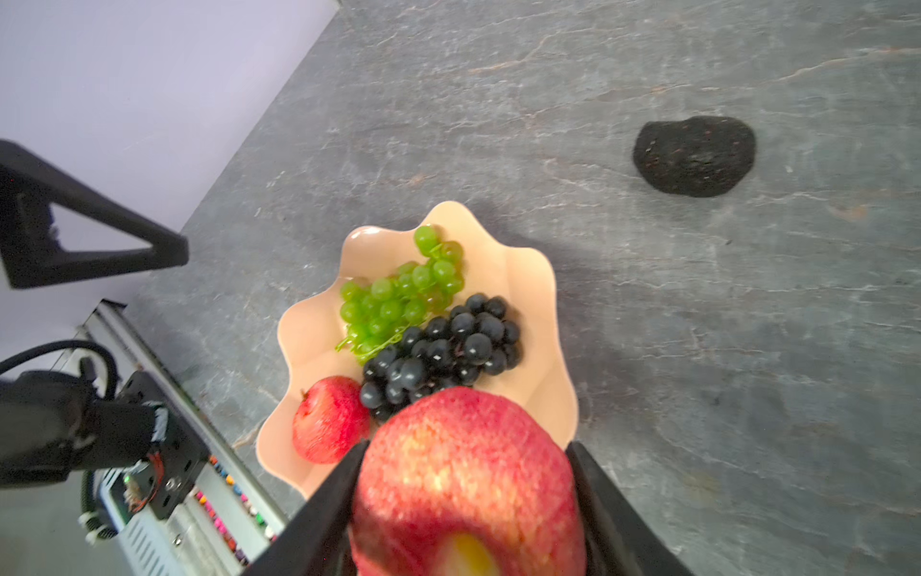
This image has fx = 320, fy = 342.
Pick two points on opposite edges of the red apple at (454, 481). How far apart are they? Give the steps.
True size ≈ 5.0 cm
Edges: (358, 481), (573, 481)
Size in the image = 573 - 358 = 215 px
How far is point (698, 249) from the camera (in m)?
0.257
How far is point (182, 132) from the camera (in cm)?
57.2
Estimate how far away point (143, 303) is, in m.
0.510
